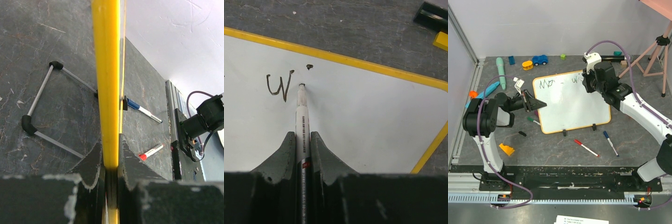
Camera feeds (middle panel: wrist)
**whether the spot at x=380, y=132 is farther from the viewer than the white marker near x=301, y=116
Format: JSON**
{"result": true}

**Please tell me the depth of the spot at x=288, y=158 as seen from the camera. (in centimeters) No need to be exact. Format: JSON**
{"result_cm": 9}

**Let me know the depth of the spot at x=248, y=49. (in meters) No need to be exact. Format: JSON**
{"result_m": 0.16}

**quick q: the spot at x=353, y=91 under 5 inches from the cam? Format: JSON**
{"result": false}

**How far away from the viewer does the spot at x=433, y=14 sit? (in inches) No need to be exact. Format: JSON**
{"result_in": 17}

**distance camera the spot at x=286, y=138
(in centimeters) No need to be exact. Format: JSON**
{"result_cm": 12}

